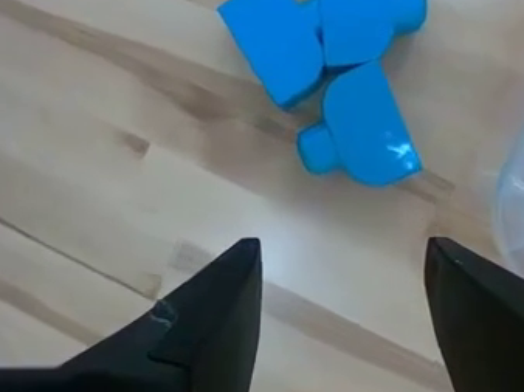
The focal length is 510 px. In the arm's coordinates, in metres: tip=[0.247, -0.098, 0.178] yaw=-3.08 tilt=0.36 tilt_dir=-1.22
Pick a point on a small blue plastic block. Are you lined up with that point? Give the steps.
Small blue plastic block: pixel (360, 141)
Where the gripper would land: (360, 205)
Gap right in the image ≈ -0.001 m
Gap up in the image ≈ 0.036 m
Image right, in the arm's axes = (cos(yaw), sin(yaw)) = (cos(-3.08), sin(-3.08)) = (-0.998, -0.062)
Image up, in the arm's axes = (-sin(yaw), cos(yaw)) = (0.062, -0.998)
Move = gap right × image right + gap up × image up = -0.001 × (-0.998, -0.062) + 0.036 × (0.062, -0.998) = (0.003, -0.036) m
Target = tip + move = (0.247, -0.098) + (0.003, -0.036) = (0.250, -0.134) m
Length of the move = √(0.003² + (-0.036)²) = 0.036 m
Lined up (within 0.02 m)? 0.036 ≥ 0.02, so no
